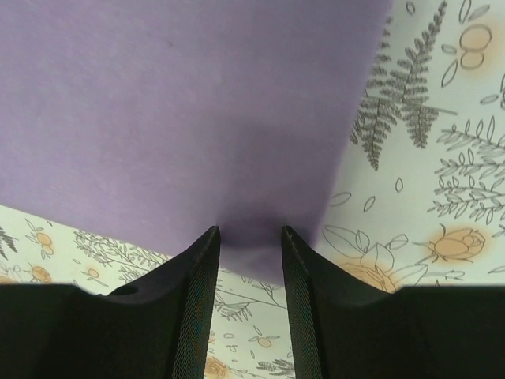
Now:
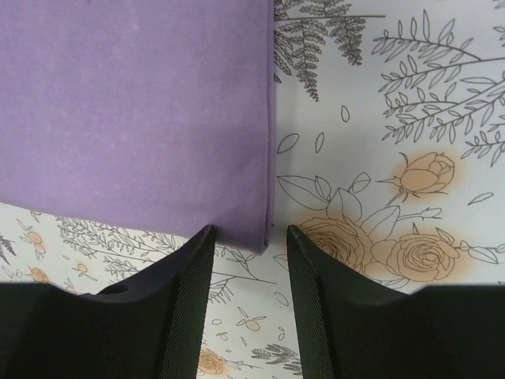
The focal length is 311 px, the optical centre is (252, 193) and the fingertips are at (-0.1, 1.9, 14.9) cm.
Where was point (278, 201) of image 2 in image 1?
[317, 244]
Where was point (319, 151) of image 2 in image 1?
[367, 211]
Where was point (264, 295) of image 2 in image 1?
[283, 319]
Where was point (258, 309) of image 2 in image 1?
[273, 330]
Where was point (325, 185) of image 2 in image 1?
[365, 239]
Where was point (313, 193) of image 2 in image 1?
[352, 244]
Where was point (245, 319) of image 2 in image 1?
[259, 336]
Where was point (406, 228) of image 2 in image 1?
[430, 283]
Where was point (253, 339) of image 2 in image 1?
[262, 353]
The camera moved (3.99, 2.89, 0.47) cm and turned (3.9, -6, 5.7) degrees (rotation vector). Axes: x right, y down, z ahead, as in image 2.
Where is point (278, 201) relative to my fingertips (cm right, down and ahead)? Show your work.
Match in image 1: (317, 244)
Lens distortion: small
Without the rotation = (317, 244) rotated by (-3.9, 6, -5.7) degrees = (359, 259)
Disparity in x = 359 - 278 = 81 px
Pixels from centre = 359 - 252 = 107 px
Depth = (focal length · move right - pixels from centre · move ahead) / disparity = (311 · 3.99 - 107 · 0.47) / 81 = (1240.89 - 50.29) / 81 = 1190.6 / 81 = 14.7 cm
Right of the camera = (x - centre x) · depth / focal length = (278 - 252) · 14.7 / 311 = 1.2 cm
Down from the camera = (y - centre y) · depth / focal length = (201 - 193) · 14.7 / 311 = 0.4 cm
Offset = (right, down, depth) - fingertips = (1.2, 0.4, 14.7) - (-0.1, 1.9, 14.9) = (1.3, -1.5, -0.2) cm
Between the fingers? maybe
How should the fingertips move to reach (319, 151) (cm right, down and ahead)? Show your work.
Match in image 1: (367, 211)
Lens distortion: small
Without the rotation = (367, 211) rotated by (-3.9, 6, -5.7) degrees = (409, 220)
Disparity in x = 409 - 319 = 90 px
Pixels from centre = 409 - 252 = 157 px
Depth = (focal length · move right - pixels from centre · move ahead) / disparity = (311 · 3.99 - 157 · 0.47) / 90 = (1240.89 - 73.79) / 90 = 1167.1 / 90 = 13.0 cm
Right of the camera = (x - centre x) · depth / focal length = (319 - 252) · 13.0 / 311 = 2.8 cm
Down from the camera = (y - centre y) · depth / focal length = (151 - 193) · 13.0 / 311 = -1.8 cm
Offset = (right, down, depth) - fingertips = (2.8, -1.8, 13.0) - (-0.1, 1.9, 14.9) = (2.9, -3.7, -1.9) cm
Between the fingers? no
